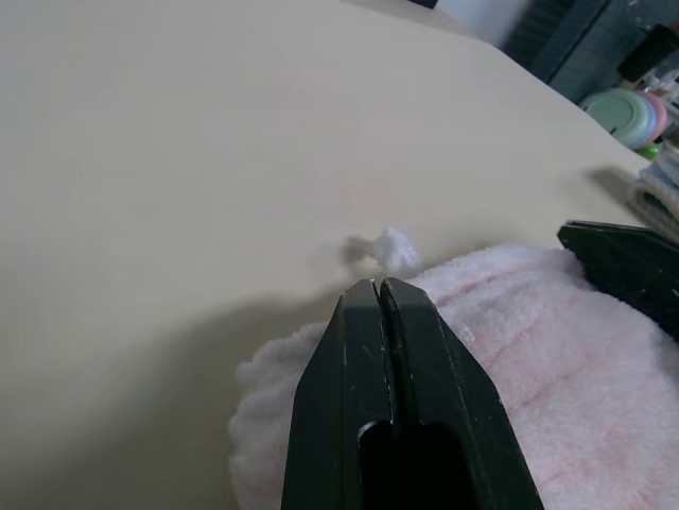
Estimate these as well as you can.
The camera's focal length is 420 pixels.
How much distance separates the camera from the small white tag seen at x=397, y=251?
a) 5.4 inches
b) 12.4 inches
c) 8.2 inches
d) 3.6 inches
a
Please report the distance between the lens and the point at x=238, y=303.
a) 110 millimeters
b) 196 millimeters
a
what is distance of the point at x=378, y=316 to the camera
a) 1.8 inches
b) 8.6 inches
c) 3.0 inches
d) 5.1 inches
c
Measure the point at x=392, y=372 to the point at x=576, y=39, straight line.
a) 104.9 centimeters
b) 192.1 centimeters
a
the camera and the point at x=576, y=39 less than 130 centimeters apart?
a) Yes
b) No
a
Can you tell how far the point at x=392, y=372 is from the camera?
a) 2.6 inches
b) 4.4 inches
a
